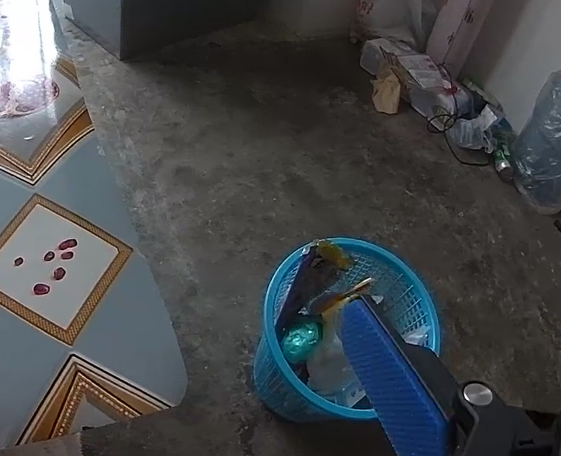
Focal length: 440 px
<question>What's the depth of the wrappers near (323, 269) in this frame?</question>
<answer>58.8 centimeters</answer>
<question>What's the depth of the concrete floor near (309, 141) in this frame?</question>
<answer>105.5 centimeters</answer>
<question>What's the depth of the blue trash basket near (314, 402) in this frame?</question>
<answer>47.3 centimeters</answer>
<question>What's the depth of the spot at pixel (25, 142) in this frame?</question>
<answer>23.9 centimeters</answer>
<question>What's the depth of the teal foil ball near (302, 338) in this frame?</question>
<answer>52.8 centimeters</answer>
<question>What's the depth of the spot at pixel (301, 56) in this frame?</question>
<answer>130.5 centimeters</answer>
